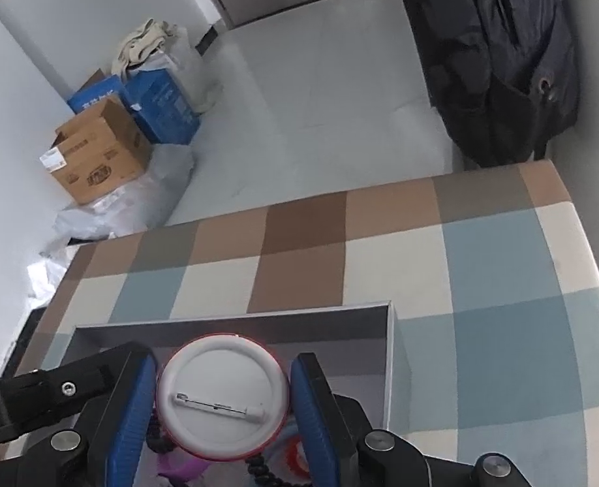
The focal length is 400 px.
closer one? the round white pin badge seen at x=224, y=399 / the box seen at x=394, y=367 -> round white pin badge
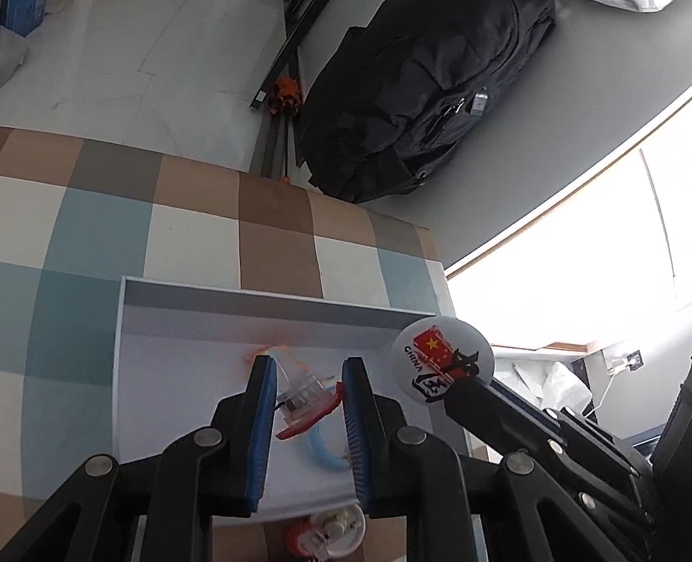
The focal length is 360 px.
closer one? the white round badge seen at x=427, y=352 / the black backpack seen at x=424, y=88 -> white round badge
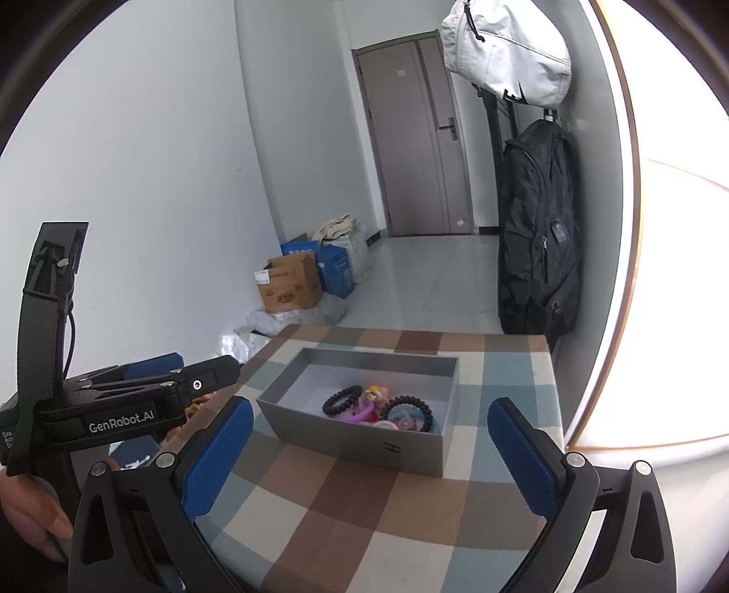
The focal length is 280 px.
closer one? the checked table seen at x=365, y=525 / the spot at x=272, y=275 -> checked table seen at x=365, y=525
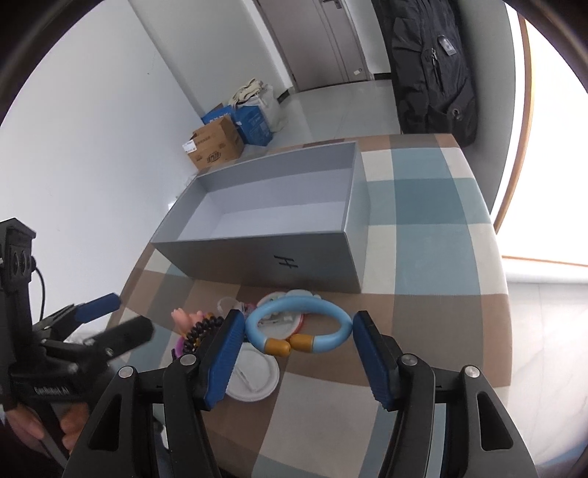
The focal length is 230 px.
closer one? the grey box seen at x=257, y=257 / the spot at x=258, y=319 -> spot at x=258, y=319
